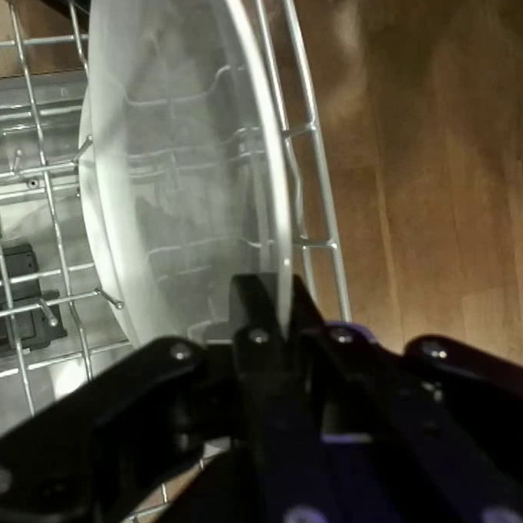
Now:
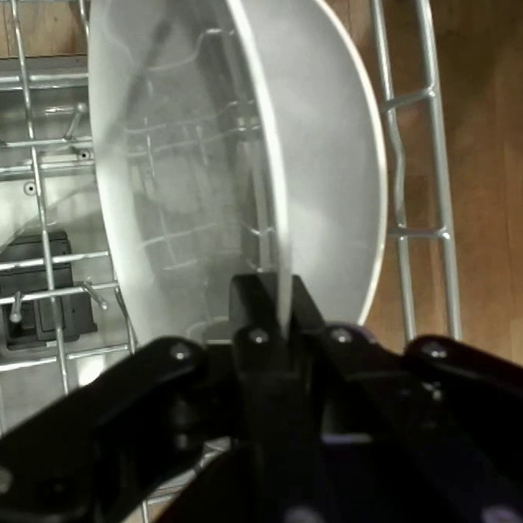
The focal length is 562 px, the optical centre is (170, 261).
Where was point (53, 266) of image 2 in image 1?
[12, 286]
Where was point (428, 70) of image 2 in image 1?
[308, 107]
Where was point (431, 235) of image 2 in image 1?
[323, 246]
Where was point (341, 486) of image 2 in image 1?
on the gripper
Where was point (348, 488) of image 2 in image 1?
on the gripper
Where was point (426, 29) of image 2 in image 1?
[303, 74]
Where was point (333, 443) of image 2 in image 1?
on the gripper
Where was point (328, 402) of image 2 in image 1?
on the gripper
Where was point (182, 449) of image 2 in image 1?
on the gripper
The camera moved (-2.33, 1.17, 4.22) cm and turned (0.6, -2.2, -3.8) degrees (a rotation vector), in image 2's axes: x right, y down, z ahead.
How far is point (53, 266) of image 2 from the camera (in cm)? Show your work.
In image 1: (12, 286)
Lens distortion: small
With the camera's turn undone = (12, 286) rotated by (-0.6, 2.2, 3.8) degrees = (33, 282)
Shift in x = 33 − 53 = -20 px
Pixels from centre = 33 − 170 = -137 px
Depth = (focal length × move right − pixels from centre × move ahead) ÷ shift = (562 × (-2.33) − (-137) × 4.22) ÷ (-20) = (-1309.46 − (-578.14)) ÷ (-20) = -731.32 ÷ (-20) = 36.6 cm
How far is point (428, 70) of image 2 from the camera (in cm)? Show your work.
In image 1: (308, 107)
Lens distortion: small
With the camera's turn undone = (308, 107) rotated by (-0.6, 2.2, 3.8) degrees = (341, 122)
Shift in x = 341 − 428 = -87 px
Pixels from centre = 341 − 170 = 171 px
Depth = (focal length × move right − pixels from centre × move ahead) ÷ shift = (562 × (-2.33) − 171 × 4.22) ÷ (-87) = (-1309.46 − 721.62) ÷ (-87) = -2031.08 ÷ (-87) = 23.3 cm
